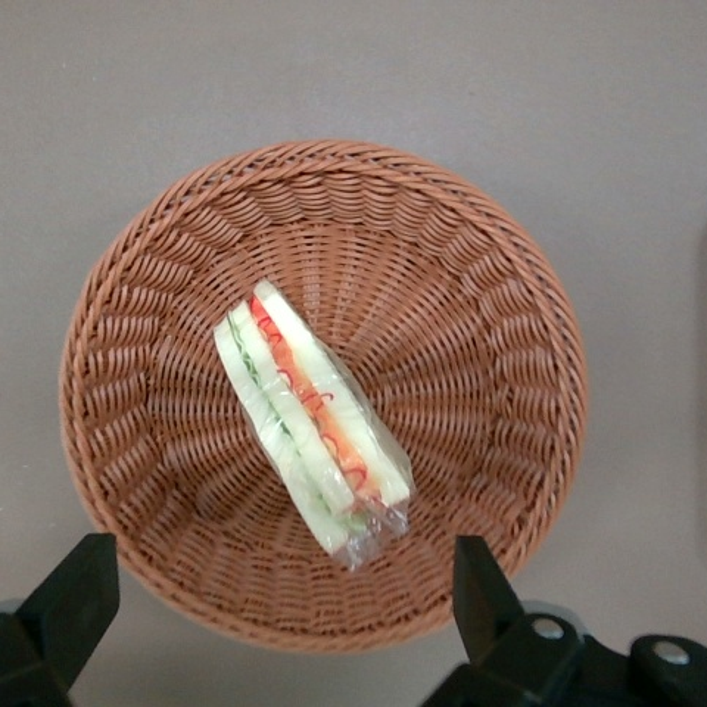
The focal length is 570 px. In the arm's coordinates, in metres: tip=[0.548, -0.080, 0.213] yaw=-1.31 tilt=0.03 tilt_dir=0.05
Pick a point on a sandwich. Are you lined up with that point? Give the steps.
Sandwich: pixel (311, 421)
Going straight down, the gripper lands at: (303, 442)
Offset right in the picture ≈ 0.003 m
Offset up in the picture ≈ 0.008 m
Picture right, in the arm's axes = (cos(yaw), sin(yaw)) = (cos(-1.31), sin(-1.31)) = (0.258, -0.966)
Picture up, in the arm's axes = (-sin(yaw), cos(yaw)) = (0.966, 0.258)
Move = offset right * picture right + offset up * picture up = 0.003 * (0.258, -0.966) + 0.008 * (0.966, 0.258) = (0.009, -0.001) m
New position = tip + move = (0.548, -0.080) + (0.009, -0.001) = (0.557, -0.081) m
Distance to move = sqrt(0.009^2 + (-0.001)^2) = 0.009 m
Lined up (within 0.02 m)? 0.009 < 0.02, so yes
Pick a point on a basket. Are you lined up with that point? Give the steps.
Basket: pixel (461, 391)
Going straight down, the gripper lands at: (303, 442)
Offset right in the picture ≈ 0.095 m
Offset up in the picture ≈ 0.006 m
Picture right, in the arm's axes = (cos(yaw), sin(yaw)) = (cos(-1.31), sin(-1.31)) = (0.258, -0.966)
Picture up, in the arm's axes = (-sin(yaw), cos(yaw)) = (0.966, 0.258)
Move = offset right * picture right + offset up * picture up = 0.095 * (0.258, -0.966) + 0.006 * (0.966, 0.258) = (0.030, -0.090) m
New position = tip + move = (0.548, -0.080) + (0.030, -0.090) = (0.578, -0.170) m
Distance to move = sqrt(0.030^2 + (-0.090)^2) = 0.095 m
Lined up (within 0.02 m)? 0.095 >= 0.02, so no
